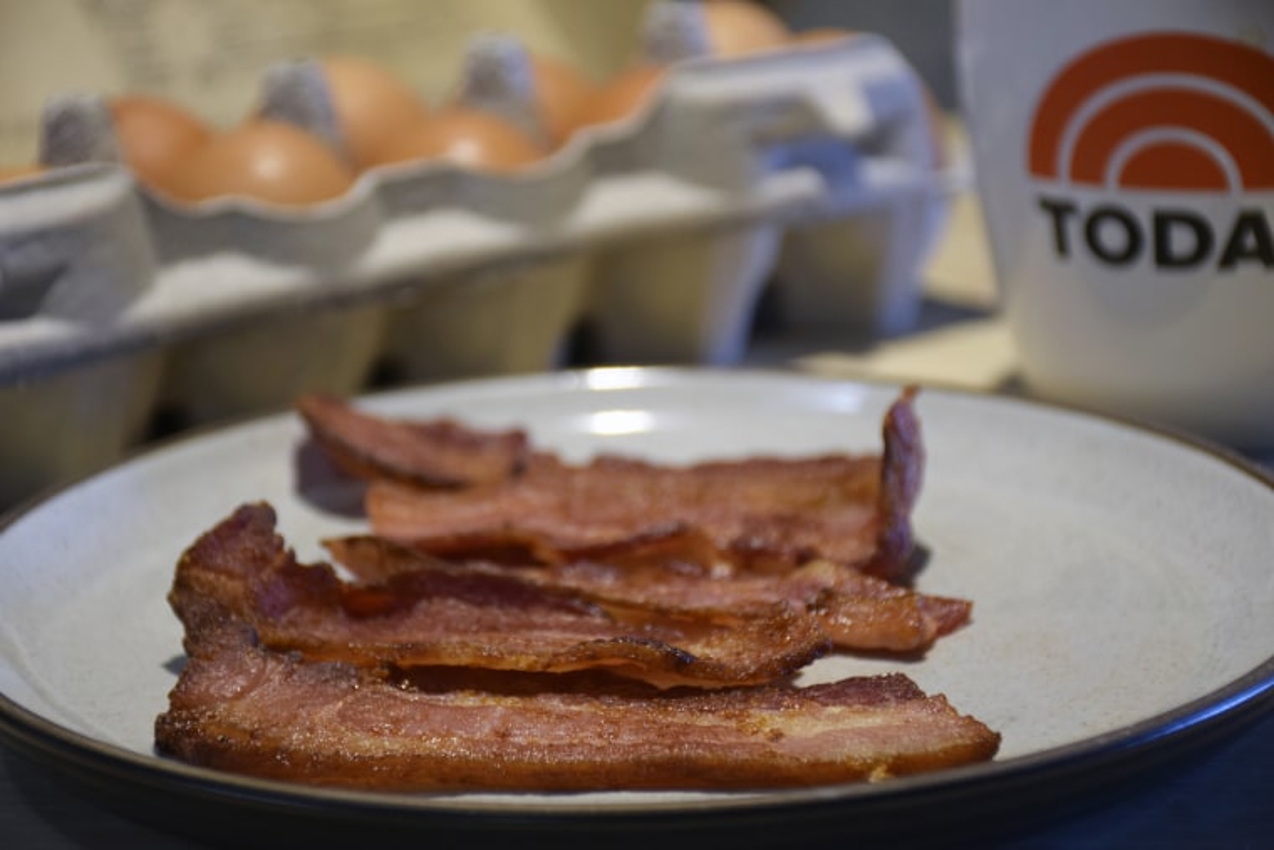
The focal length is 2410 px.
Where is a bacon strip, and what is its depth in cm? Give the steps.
Position in the image: (545, 730)
Edges: (156, 723), (994, 743)
Size in the image = √((994 - 156)² + (743 - 723)²) = 838 px
Real size ≈ 15.6 cm
Depth = focal length × real size / size in the image = 2410 × 15.6 / 838 = 44.9 cm
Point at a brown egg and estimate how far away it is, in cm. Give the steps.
Position in the image: (262, 166)
Edges: (173, 168), (347, 166)
Size in the image = √((347 - 173)² + (168 - 166)²) = 174 px
Real size ≈ 4.5 cm
Depth = focal length × real size / size in the image = 2410 × 4.5 / 174 = 62.3 cm
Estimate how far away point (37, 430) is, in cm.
58.9
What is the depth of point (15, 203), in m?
0.567
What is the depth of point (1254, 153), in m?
0.582
